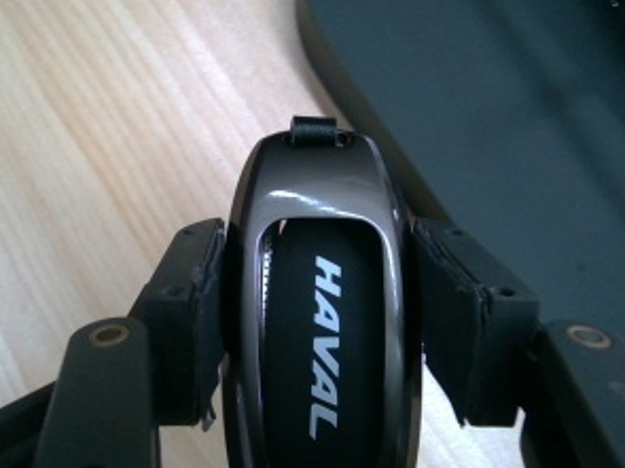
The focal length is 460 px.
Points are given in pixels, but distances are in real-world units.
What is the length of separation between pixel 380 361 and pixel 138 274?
13.5cm

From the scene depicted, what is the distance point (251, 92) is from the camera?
0.21 meters

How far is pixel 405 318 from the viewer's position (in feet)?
0.29

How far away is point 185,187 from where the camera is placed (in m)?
0.20

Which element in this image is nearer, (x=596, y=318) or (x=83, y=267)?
(x=83, y=267)

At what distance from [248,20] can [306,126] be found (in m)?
0.14

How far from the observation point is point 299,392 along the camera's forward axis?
8.7cm

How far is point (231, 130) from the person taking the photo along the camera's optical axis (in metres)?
0.21

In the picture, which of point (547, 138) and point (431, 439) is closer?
point (431, 439)

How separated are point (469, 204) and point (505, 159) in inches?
1.14

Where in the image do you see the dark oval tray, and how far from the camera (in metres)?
(549, 102), 0.230 metres

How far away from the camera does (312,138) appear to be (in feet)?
0.34

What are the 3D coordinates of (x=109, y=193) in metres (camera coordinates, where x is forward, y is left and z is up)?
(0.195, 0.089, 0.018)

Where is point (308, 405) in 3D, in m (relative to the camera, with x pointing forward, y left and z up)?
(0.087, 0.001, -0.032)

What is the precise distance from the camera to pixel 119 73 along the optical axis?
0.20 meters

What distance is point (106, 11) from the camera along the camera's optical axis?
209mm

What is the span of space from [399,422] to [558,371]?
32 mm

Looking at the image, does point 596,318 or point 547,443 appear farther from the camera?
point 596,318
